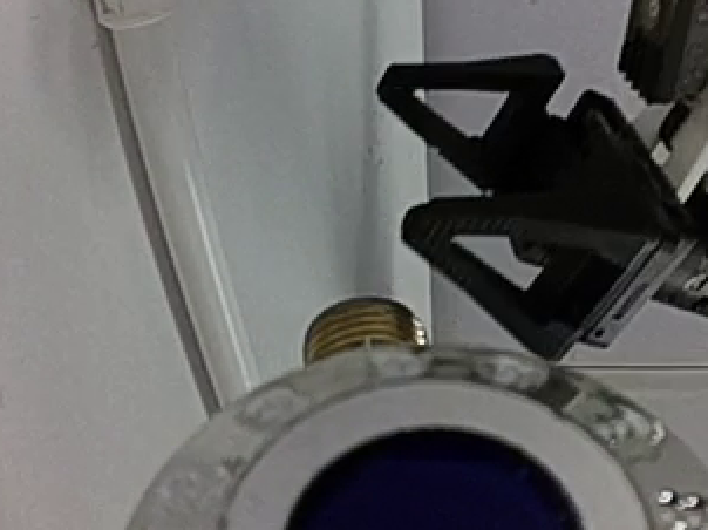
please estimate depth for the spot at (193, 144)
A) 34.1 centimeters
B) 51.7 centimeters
A
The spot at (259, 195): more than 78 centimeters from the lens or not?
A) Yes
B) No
B
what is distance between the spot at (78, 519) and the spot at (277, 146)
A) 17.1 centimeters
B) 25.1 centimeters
B
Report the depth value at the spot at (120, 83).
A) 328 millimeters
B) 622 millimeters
A
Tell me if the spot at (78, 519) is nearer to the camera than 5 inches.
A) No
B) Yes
A
